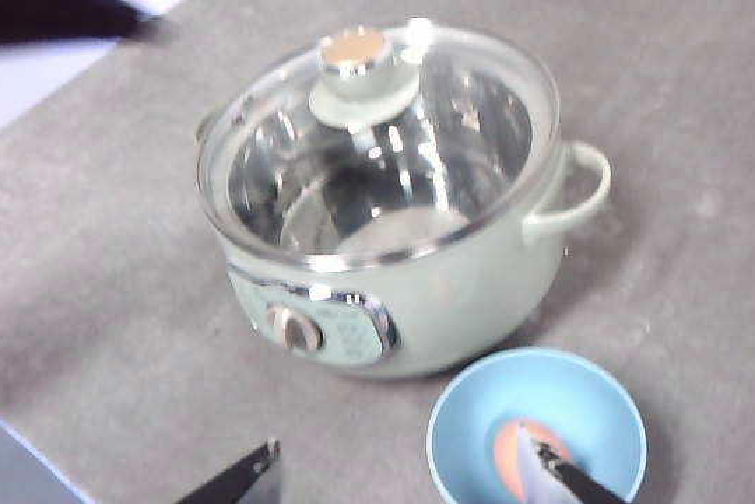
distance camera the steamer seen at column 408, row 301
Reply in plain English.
The distance from the camera to the steamer seen at column 408, row 301 is 0.364 meters.
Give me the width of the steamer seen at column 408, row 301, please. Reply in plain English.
From the image, the width of the steamer seen at column 408, row 301 is estimated at 0.240 meters.
